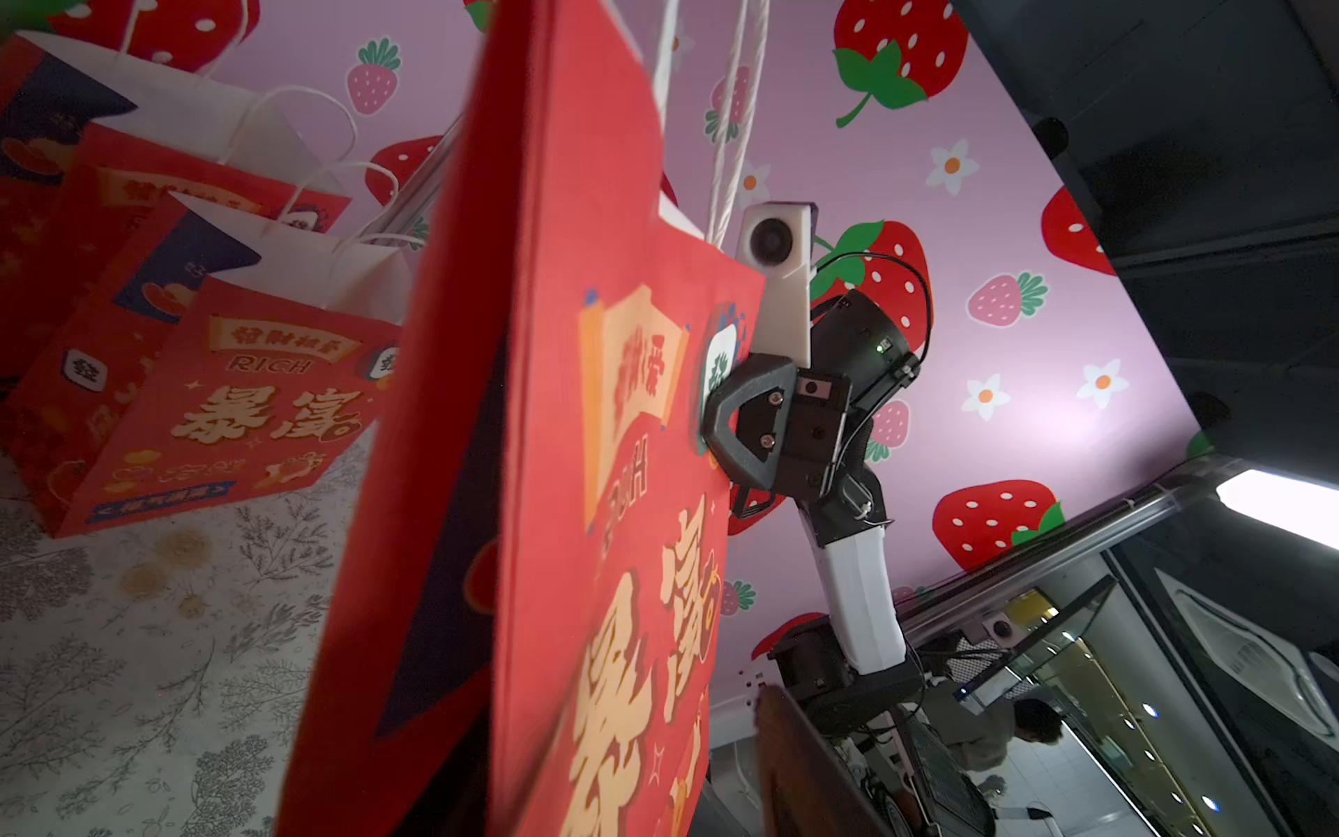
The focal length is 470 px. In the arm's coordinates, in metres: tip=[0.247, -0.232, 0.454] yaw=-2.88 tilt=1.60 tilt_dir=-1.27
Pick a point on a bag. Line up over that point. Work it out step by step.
Bag: at (211, 376)
Spot straight below the gripper: below the image
Gap right in the image ≈ -0.203 m
Gap up in the image ≈ 0.258 m
Image right, in the arm's axes = (cos(yaw), sin(yaw)) = (cos(-2.88), sin(-2.88)) = (-0.966, -0.259)
Image up, in the arm's axes = (-sin(yaw), cos(yaw)) = (0.259, -0.966)
Move = gap right * image right + gap up * image up = -0.203 * (-0.966, -0.259) + 0.258 * (0.259, -0.966) = (0.263, -0.197) m
Goal = tip + move = (0.247, -0.232) + (0.263, -0.197) = (0.510, -0.429) m
Distance to move = sqrt(0.263^2 + (-0.197)^2) = 0.329 m
Lined up already (within 0.02 m)? 0.329 >= 0.02, so no
